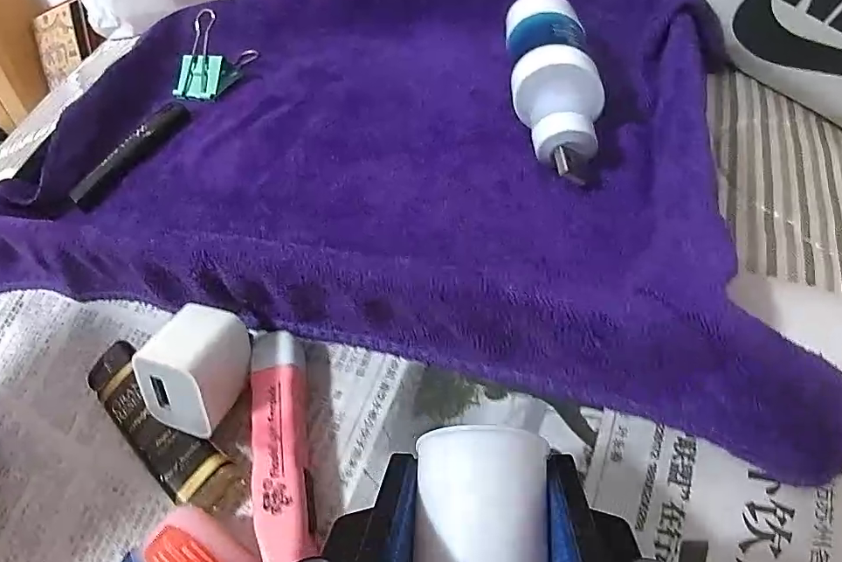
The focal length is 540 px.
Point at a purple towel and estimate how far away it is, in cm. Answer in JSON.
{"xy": [366, 194], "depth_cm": 19.7}
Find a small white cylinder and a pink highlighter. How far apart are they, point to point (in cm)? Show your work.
Small white cylinder: at (482, 478), depth ≈ 10.0 cm
Pink highlighter: at (279, 359), depth ≈ 15.3 cm
Offset across the image ≈ 6.4 cm
Depth offset = 15.3 − 10.0 = 5.3 cm
Total distance = √(offset across the image² + depth offset²) = √(6.4² + 5.3²) = 8.3 cm
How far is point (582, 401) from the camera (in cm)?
14.7
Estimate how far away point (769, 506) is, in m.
0.12
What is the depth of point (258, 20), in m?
0.28
